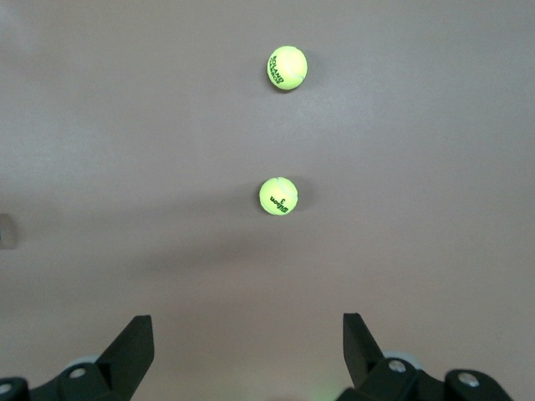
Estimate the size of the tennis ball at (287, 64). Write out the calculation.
Real size ≈ 6.8 cm
Edges: (287, 46), (287, 89)
Size in the image = 89 - 46 = 43 px
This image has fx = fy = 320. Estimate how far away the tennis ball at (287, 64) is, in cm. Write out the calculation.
Distance = focal length * real size / size in the image = 320 * 6.8 / 43 = 50.6 cm
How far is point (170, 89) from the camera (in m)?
0.591
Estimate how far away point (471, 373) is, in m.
0.097
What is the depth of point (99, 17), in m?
0.574
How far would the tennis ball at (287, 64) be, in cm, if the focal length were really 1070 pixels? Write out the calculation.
Distance = focal length * real size / size in the image = 1070 * 6.8 / 43 = 169.2 cm
